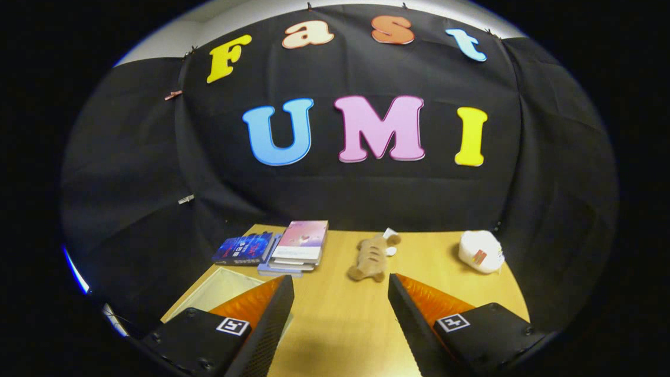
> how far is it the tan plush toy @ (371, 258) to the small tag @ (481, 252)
357 mm.
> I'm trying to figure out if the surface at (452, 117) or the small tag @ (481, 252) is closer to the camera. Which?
The small tag @ (481, 252).
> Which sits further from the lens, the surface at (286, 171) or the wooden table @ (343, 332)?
The surface at (286, 171).
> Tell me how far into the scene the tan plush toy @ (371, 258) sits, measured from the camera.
572 mm.
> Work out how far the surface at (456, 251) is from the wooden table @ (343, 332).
531 mm.
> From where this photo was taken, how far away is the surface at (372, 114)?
699 mm.
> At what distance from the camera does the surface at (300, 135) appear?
772 mm.
